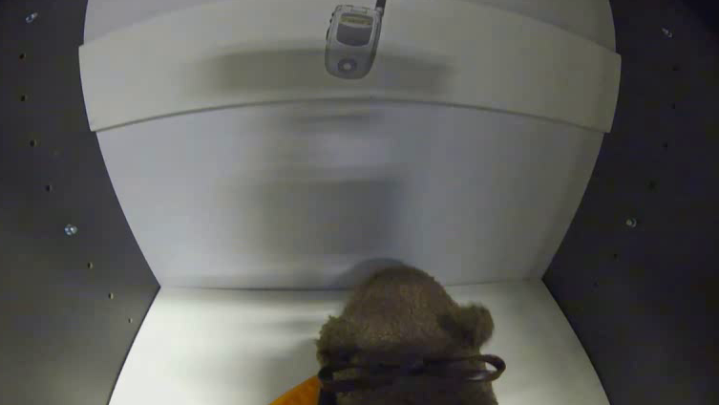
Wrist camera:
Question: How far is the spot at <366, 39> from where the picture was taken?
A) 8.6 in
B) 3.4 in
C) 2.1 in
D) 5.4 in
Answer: D

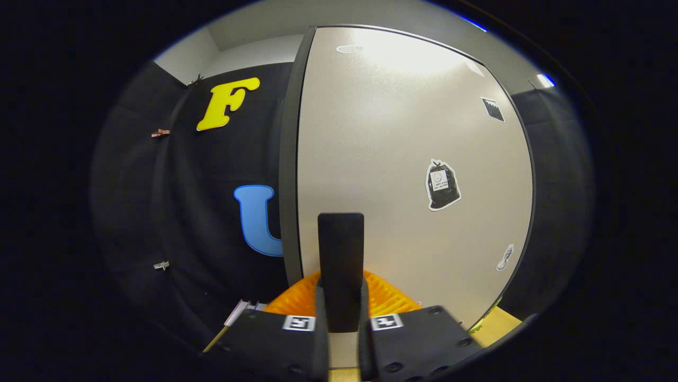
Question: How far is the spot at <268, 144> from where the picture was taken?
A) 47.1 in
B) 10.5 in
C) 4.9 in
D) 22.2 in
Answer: D

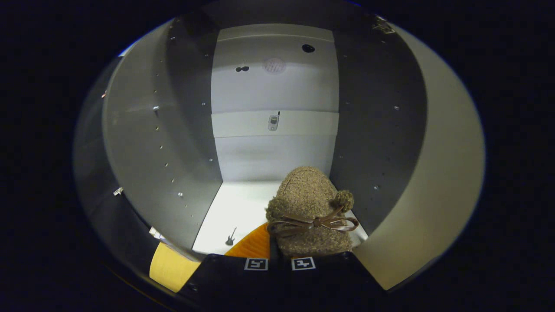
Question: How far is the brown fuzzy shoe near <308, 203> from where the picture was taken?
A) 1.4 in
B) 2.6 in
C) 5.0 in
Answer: C

